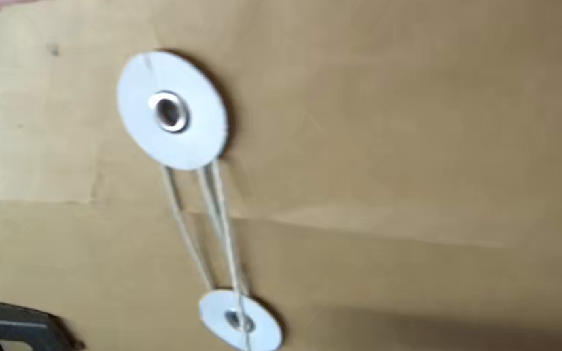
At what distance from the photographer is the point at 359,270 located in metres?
0.102

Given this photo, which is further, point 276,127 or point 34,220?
point 34,220

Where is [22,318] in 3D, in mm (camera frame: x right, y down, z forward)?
(-94, 48, 159)

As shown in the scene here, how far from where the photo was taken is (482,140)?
7.3 centimetres

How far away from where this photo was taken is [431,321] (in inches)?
4.09

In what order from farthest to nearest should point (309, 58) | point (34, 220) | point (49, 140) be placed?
point (34, 220)
point (49, 140)
point (309, 58)

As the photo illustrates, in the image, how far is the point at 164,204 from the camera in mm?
111

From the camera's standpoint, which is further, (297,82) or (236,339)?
(236,339)

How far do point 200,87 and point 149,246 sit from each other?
0.182 ft

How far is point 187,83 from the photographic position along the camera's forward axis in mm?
85

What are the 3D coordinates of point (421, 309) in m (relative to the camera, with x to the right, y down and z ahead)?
(0.029, 0.026, 0.103)

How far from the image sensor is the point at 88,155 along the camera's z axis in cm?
10.8

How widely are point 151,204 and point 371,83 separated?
64mm

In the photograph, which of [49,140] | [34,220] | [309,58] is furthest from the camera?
[34,220]

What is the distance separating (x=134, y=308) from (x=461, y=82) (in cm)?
11.6

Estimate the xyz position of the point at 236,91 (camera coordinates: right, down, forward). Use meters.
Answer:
(-0.009, -0.015, 0.083)

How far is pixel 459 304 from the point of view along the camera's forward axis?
9.8 centimetres

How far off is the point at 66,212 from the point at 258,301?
0.058 metres

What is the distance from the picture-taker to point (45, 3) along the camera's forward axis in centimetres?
8.6

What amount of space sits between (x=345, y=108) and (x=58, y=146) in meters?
0.074

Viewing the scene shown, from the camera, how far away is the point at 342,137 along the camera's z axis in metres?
0.081
